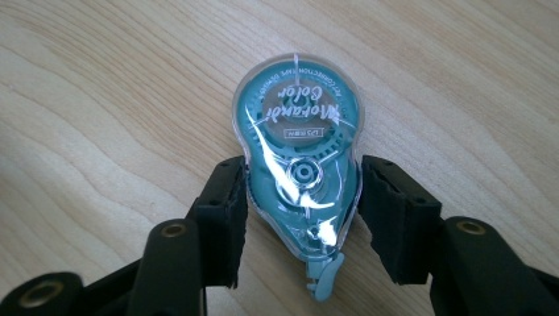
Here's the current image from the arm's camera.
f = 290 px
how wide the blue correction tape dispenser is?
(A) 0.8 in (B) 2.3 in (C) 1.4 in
C
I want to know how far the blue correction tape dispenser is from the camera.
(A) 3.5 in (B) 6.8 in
A
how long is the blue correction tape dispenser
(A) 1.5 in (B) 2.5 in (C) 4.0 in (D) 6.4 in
B
